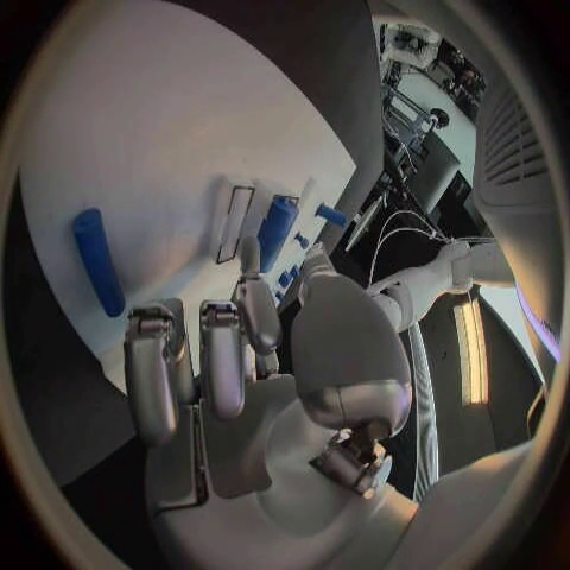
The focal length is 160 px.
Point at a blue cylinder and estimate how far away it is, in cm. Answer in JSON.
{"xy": [282, 214], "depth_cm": 12.3}
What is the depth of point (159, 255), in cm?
8.7
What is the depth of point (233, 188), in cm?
9.1
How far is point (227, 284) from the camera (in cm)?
17.8
